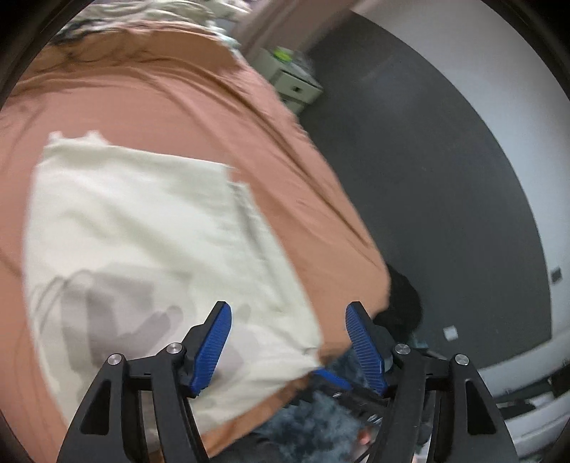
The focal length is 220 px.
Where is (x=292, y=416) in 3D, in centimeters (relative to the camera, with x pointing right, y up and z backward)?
(3.0, -71.6, -72.0)

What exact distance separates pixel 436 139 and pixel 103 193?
1.455 meters

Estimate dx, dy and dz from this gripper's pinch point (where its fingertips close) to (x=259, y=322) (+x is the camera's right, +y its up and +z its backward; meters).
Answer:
(-0.033, -0.061, -0.136)

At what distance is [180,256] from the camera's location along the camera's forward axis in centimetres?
23.7

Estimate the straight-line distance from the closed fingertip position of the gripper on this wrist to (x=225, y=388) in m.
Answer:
0.152

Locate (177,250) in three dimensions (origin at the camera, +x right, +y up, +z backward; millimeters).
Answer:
(-129, -4, -239)

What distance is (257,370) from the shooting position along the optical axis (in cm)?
23.0

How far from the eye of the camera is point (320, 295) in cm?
37.7

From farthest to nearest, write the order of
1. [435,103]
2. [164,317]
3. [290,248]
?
[435,103], [290,248], [164,317]

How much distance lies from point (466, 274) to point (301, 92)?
5.337 ft

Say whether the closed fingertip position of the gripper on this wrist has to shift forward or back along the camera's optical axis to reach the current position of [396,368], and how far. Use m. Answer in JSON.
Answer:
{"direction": "back", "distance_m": 0.061}

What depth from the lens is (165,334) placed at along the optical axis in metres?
0.188

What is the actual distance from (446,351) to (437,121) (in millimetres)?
1578

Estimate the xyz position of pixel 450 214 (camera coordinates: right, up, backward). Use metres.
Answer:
(0.980, 0.192, -1.021)

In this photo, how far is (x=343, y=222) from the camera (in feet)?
1.742

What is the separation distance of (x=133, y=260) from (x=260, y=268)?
17.2 cm

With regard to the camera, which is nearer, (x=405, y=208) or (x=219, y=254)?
(x=219, y=254)

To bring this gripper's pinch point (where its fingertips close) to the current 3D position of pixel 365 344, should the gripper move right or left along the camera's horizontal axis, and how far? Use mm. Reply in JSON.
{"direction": "right", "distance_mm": 37}

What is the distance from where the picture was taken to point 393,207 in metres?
1.256

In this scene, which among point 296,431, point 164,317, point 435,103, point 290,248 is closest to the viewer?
point 164,317

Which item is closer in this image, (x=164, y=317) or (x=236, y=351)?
(x=164, y=317)

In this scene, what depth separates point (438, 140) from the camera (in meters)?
0.936

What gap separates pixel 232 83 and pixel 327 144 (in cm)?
106.3

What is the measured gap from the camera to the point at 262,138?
1.522 feet

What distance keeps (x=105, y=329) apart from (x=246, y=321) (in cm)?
16.7

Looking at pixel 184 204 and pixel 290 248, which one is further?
pixel 290 248

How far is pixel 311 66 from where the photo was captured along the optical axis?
1202mm
